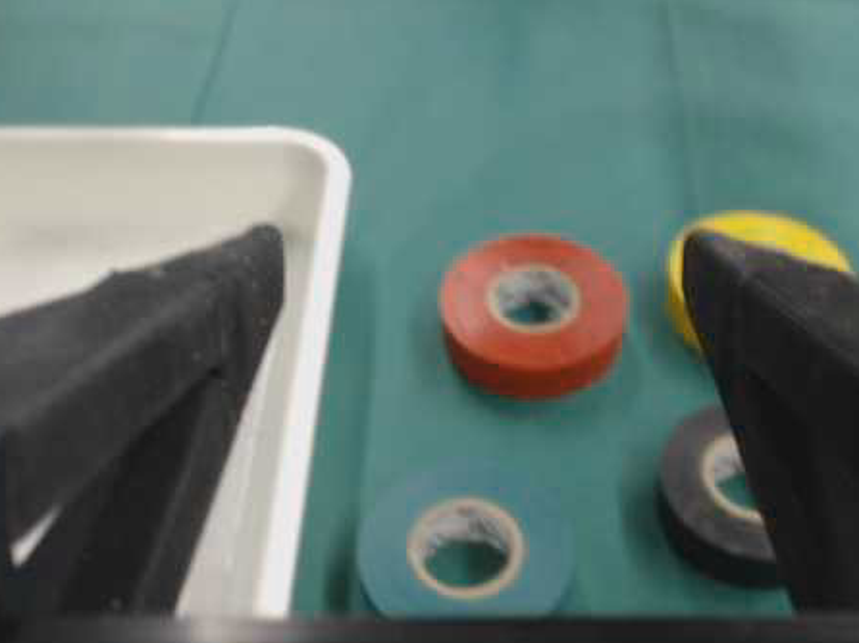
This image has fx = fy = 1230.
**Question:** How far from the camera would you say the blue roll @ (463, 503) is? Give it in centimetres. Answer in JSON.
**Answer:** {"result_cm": 41.1}

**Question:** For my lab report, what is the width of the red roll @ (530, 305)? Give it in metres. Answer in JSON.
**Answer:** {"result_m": 0.071}

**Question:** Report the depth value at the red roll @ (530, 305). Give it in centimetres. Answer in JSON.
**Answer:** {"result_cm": 50.5}

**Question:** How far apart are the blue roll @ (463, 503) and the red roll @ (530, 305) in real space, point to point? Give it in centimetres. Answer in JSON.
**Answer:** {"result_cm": 11.4}

